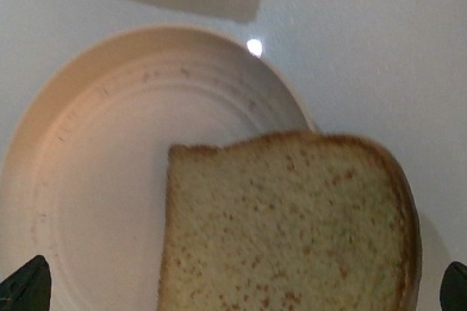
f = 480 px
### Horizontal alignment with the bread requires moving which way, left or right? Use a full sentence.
The lateral correction needed for the bread is to the right.

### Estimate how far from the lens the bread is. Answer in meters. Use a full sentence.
The camera is separated from the bread by 0.225 metres.

